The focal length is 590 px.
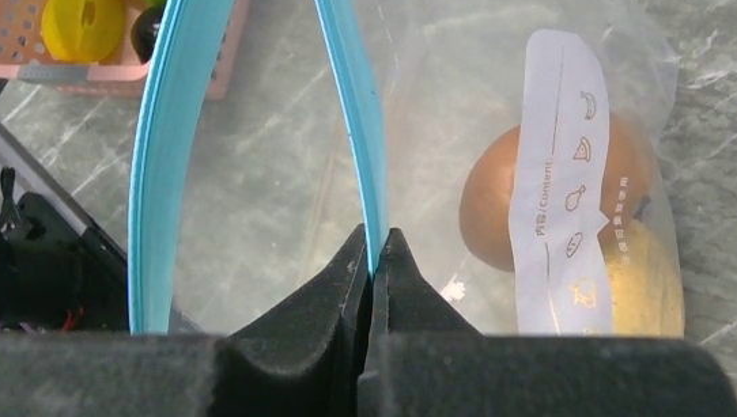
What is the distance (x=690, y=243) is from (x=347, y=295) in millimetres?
269

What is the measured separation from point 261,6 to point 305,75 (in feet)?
0.266

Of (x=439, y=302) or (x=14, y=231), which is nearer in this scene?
(x=439, y=302)

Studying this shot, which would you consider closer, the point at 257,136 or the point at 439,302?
the point at 439,302

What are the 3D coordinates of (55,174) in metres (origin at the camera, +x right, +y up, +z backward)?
(-0.282, 0.031, -0.544)

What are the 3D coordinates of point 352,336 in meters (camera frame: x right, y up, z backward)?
(-0.002, -0.018, -0.084)

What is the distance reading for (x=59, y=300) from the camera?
1.519ft

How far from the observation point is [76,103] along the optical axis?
1.810 feet

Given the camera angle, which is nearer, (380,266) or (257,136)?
(380,266)

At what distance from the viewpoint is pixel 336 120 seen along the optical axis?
0.418 metres

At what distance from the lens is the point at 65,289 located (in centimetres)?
46.5

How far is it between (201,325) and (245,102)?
16.9cm

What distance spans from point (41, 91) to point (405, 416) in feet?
2.118

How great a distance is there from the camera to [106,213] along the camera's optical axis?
0.504m

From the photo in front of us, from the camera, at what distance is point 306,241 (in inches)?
16.16

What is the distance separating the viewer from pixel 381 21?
40.0cm

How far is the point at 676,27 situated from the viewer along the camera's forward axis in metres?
0.326
